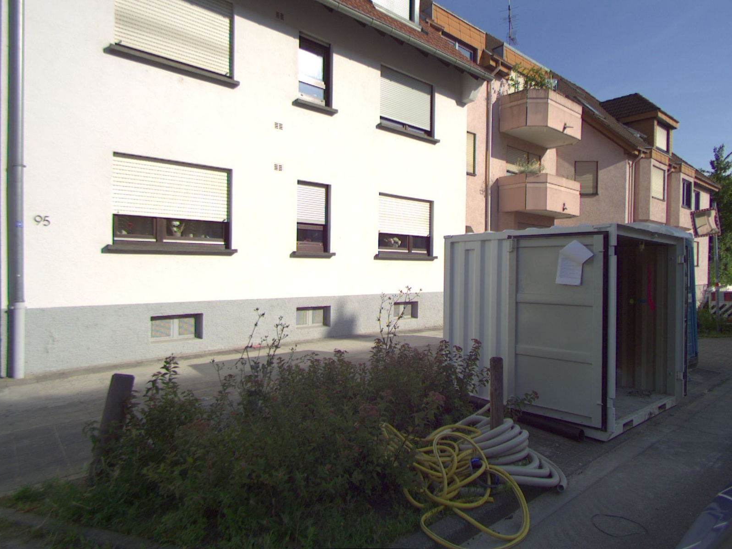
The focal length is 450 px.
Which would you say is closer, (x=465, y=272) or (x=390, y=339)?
(x=465, y=272)

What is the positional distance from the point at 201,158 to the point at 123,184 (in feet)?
4.05

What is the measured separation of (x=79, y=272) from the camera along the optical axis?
6279 millimetres

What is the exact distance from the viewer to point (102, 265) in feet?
21.1

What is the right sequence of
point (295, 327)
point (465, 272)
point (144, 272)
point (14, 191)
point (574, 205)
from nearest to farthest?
point (465, 272)
point (14, 191)
point (144, 272)
point (295, 327)
point (574, 205)

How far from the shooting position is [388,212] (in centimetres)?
1013

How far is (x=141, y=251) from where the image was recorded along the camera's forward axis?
6.77m

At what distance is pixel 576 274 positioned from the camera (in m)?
4.20

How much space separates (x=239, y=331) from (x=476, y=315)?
4.35 m

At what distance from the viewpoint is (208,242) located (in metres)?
7.55

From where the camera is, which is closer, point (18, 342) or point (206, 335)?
point (18, 342)

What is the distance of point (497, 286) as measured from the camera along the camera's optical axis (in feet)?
16.3

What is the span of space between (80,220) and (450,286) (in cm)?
509

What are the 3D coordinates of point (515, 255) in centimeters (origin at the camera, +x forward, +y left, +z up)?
(459, -152, 18)

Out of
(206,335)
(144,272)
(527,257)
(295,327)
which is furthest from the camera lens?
(295,327)

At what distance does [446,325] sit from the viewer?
5.37 metres

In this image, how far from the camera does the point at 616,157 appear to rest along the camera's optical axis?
18618 millimetres

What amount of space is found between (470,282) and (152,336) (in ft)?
16.0

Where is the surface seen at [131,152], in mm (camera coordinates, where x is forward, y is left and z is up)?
(6661, 3431, 1727)

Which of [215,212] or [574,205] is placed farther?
[574,205]

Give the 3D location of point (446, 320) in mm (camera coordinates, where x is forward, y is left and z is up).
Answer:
(5380, -956, -529)

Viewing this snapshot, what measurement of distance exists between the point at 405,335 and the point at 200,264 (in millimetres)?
4302

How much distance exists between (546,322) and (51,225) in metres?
6.26
